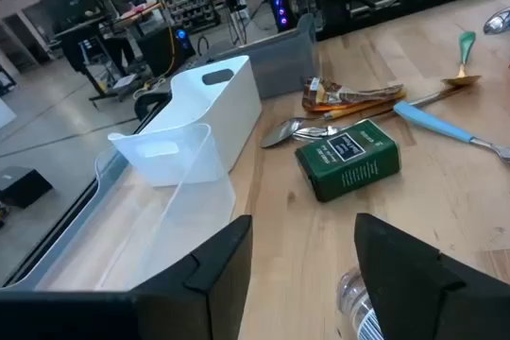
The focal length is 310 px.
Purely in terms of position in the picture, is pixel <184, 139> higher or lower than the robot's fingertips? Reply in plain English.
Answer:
Pixel <184, 139> is higher in the picture.
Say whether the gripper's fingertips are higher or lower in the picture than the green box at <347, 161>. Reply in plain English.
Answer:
The gripper's fingertips are lower in the picture.
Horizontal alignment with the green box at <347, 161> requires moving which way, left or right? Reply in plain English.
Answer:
For alignment with the green box at <347, 161>, the direction of travel is right.
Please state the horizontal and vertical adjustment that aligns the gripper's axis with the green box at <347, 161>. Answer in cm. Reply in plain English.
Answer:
The alignment correction needed for the green box at <347, 161> in the end effector's frame is 5.0 centimetres right and 2.6 centimetres down.
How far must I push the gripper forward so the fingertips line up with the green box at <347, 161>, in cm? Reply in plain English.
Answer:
Along where the gripper points, the separation between its tips and the green box at <347, 161> is 15.5 centimetres.
